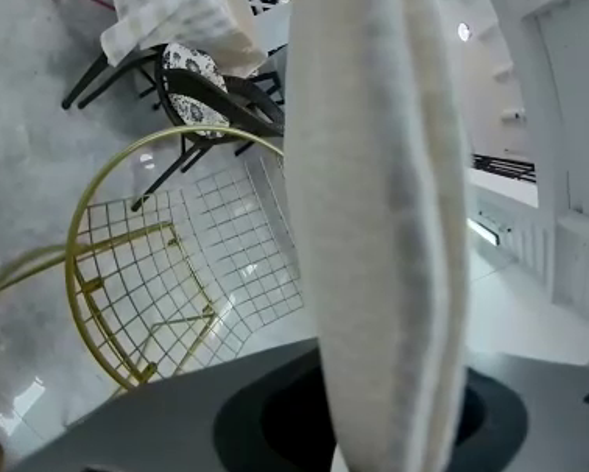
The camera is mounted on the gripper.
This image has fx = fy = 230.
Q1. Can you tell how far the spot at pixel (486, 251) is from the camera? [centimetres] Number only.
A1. 293.5

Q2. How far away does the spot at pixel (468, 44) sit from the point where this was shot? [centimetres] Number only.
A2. 377.7

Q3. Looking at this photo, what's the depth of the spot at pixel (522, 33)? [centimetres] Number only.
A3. 86.4

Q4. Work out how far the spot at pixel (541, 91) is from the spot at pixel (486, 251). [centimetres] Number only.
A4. 268.9

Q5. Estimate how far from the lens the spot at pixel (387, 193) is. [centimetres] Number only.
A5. 5.2

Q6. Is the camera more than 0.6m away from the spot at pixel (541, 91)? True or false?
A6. true

